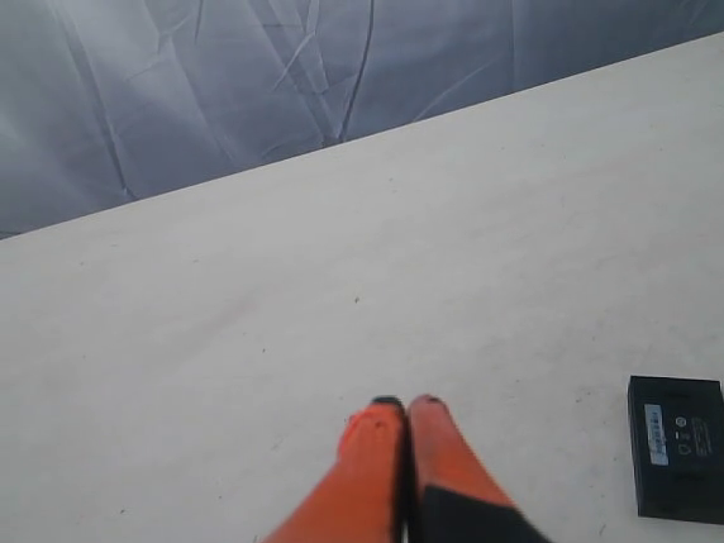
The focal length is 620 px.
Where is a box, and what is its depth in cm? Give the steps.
Pixel: (685, 447)
Edges: (680, 379), (691, 521)
Apparent size = sqrt((691 - 680)^2 + (521 - 379)^2) = 142 px
Real size: about 8.4 cm
Depth = focal length * real size / apparent size = 620 * 8.4 / 142 = 36.7 cm
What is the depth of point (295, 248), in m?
0.573
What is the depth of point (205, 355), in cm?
49.8
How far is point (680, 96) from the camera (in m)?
0.661
